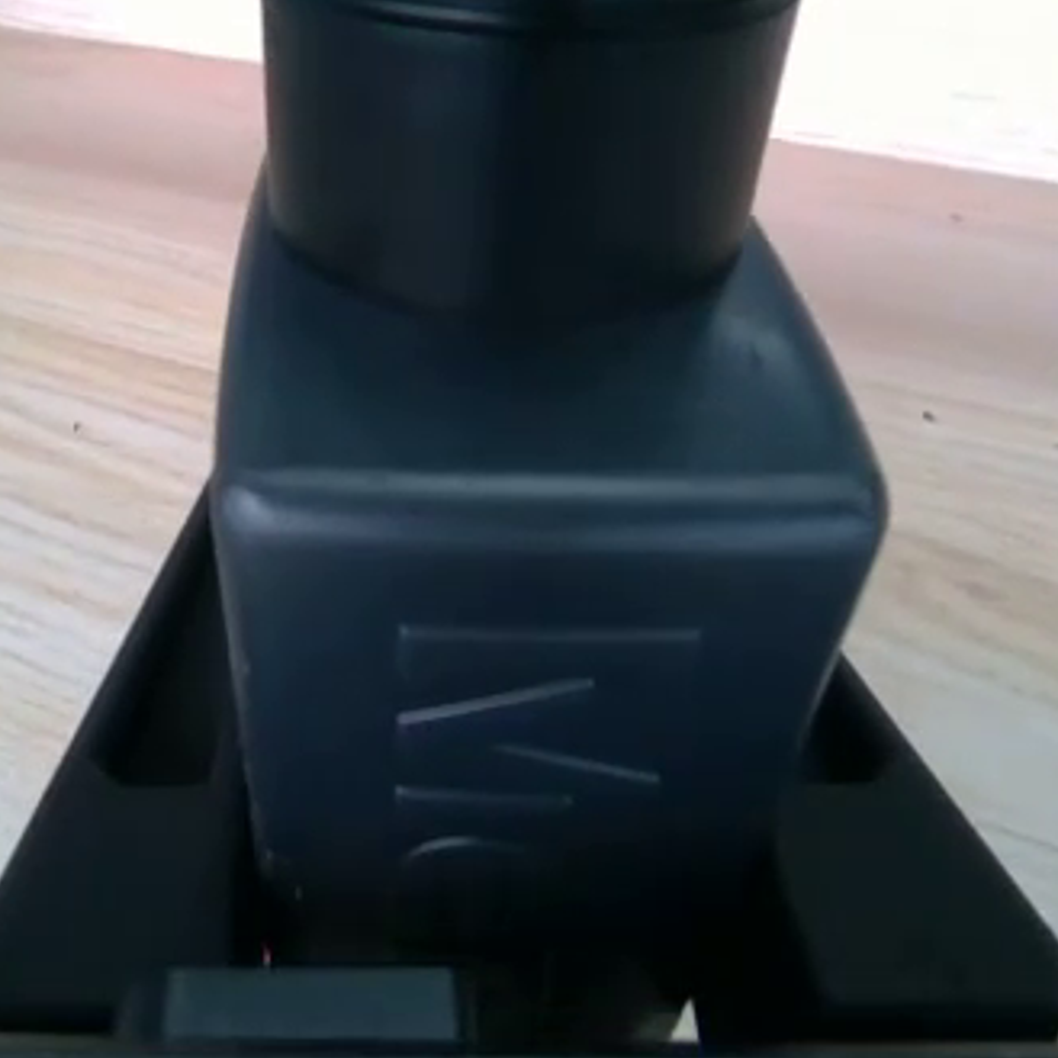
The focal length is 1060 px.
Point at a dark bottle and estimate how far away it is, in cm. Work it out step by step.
Pixel: (551, 512)
Edge pixels: (216, 441), (866, 437)
Size in the image = sqrt((866 - 216)^2 + (441 - 437)^2) = 650 px
Actual size: about 3.7 cm
Distance from the camera = focal length * actual size / size in the image = 1060 * 3.7 / 650 = 6.0 cm
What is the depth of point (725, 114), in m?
0.060
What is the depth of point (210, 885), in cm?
7.3
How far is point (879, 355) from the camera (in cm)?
27.3
